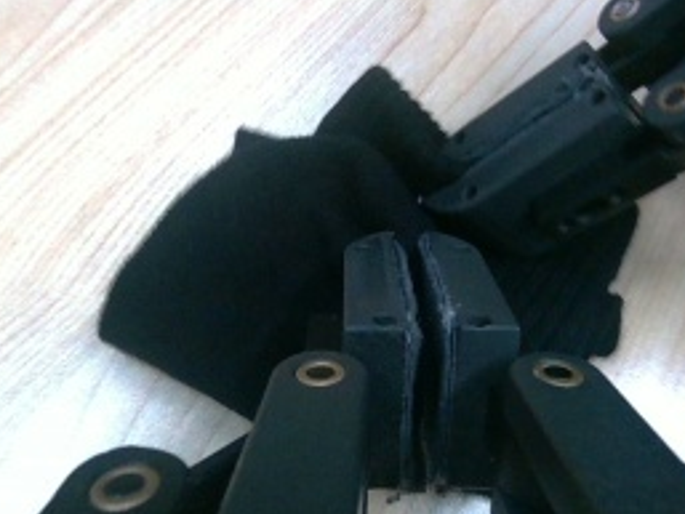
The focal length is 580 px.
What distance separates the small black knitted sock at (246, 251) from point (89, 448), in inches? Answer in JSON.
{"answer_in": 2.0}

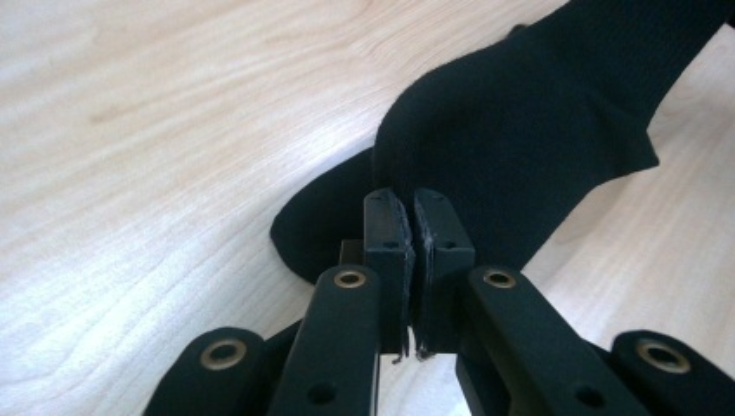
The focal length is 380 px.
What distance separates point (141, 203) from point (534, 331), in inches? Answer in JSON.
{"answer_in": 7.6}

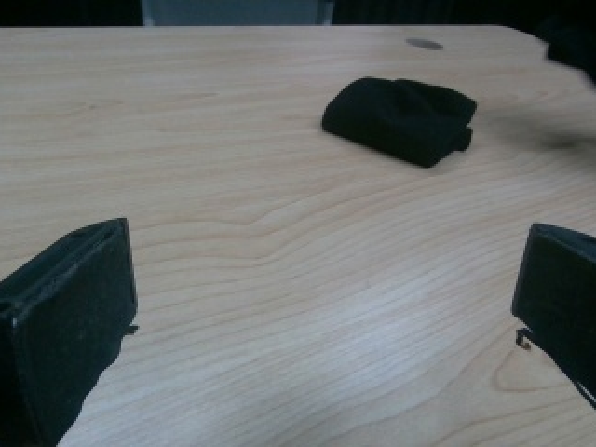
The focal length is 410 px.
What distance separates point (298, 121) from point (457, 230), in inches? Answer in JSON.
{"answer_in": 5.6}

